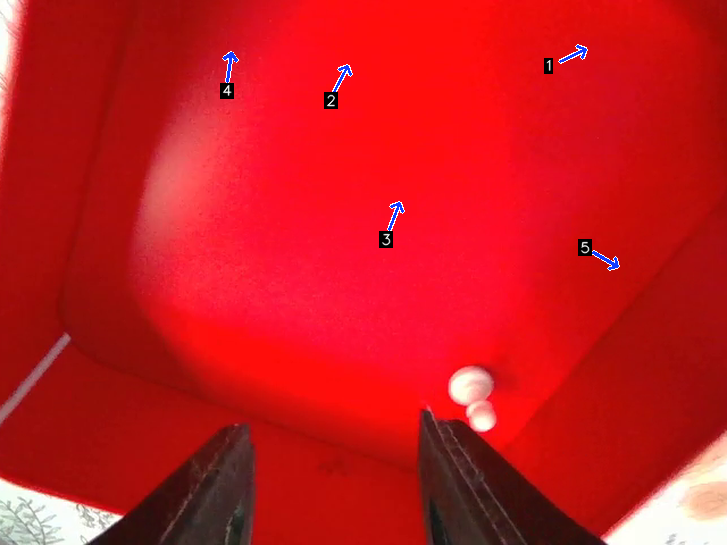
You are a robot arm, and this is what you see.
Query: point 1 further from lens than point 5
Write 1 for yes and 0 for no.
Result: 0
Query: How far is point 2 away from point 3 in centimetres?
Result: roughly 4.4 cm
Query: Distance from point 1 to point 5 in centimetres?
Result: Just about 7.2 cm.
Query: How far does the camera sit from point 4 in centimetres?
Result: 13.2 cm from the camera.
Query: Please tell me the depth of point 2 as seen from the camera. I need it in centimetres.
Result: Approximately 13.5 cm.
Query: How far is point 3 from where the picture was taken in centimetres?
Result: Looks like 15.6 cm.
